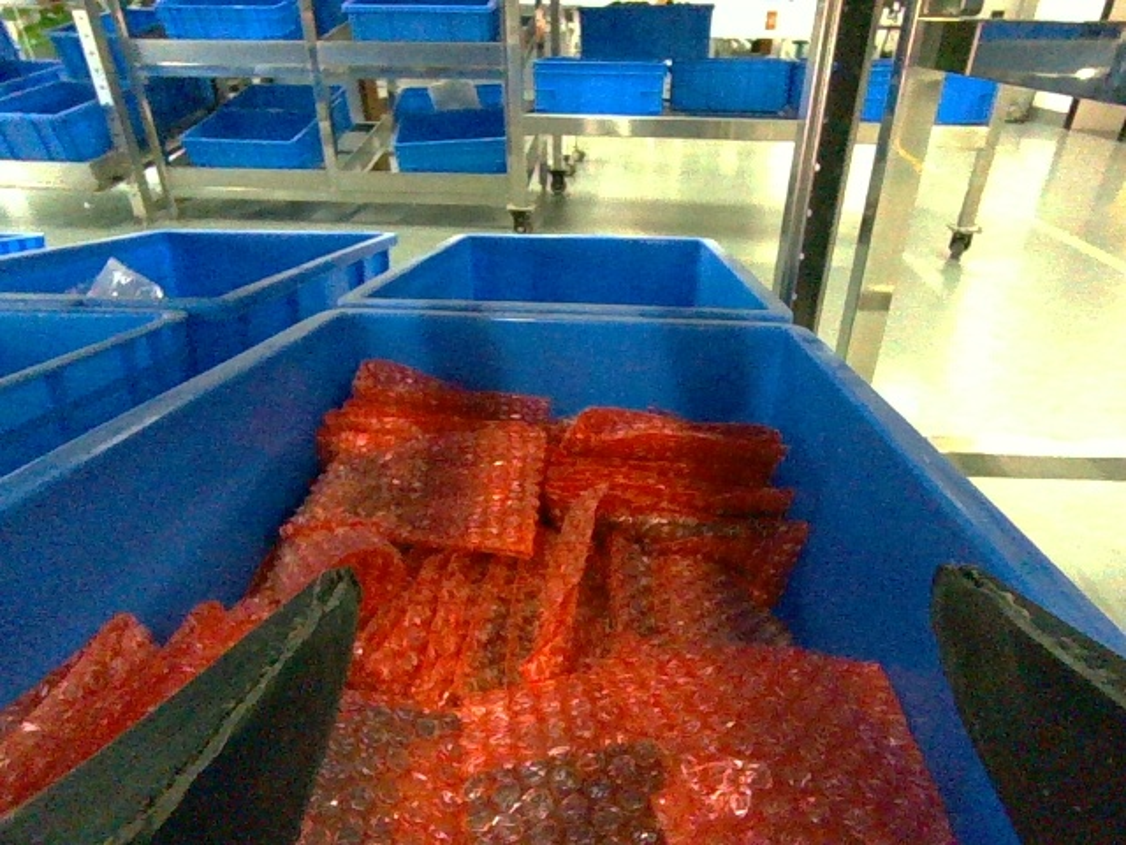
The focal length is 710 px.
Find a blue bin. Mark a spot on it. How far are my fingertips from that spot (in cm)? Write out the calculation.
Where the fingertips would meet: at (638, 597), depth ≈ 10.1 cm
Blue bin: at (537, 273), depth ≈ 95.9 cm
Forward = object depth − fingertip depth = 95.9 − 10.1 = 85.8 cm
Right of the fingertips ≈ -6.1 cm
Down from the fingertips ≈ -24.7 cm
Total distance = √(forward² + right² + down²) = √(85.8² + (-6.1)² + (-24.7)²) = 89.5 cm
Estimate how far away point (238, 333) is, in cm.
56.2
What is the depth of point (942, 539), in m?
0.246
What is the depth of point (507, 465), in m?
0.412
